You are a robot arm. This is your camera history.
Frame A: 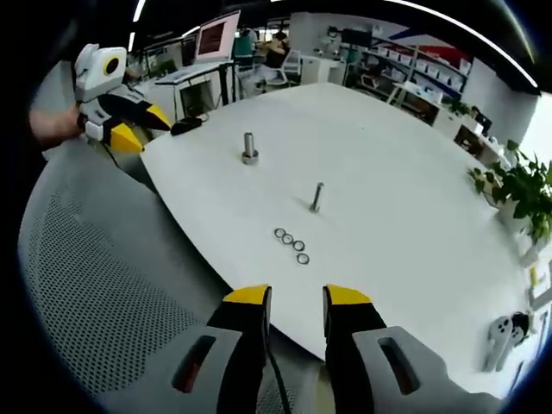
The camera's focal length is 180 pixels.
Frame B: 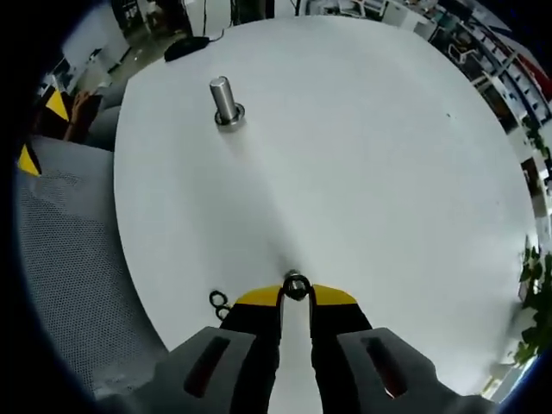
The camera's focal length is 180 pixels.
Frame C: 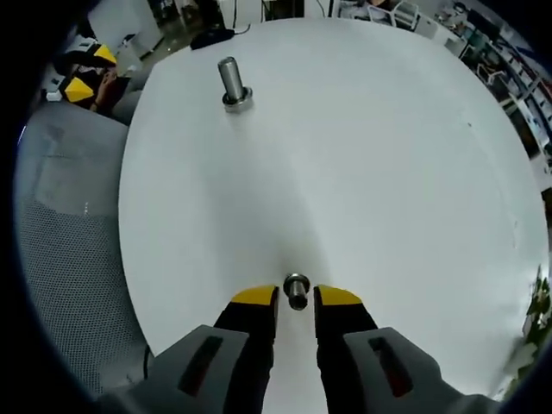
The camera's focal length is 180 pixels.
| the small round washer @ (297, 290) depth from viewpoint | 117 mm |
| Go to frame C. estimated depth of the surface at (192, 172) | 164 mm |
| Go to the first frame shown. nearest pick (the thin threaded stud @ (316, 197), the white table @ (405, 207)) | the thin threaded stud |
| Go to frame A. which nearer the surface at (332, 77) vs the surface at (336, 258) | the surface at (336, 258) |
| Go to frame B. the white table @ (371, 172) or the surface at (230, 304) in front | the surface at (230, 304) |
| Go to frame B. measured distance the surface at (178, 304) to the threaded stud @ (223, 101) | 209 mm |
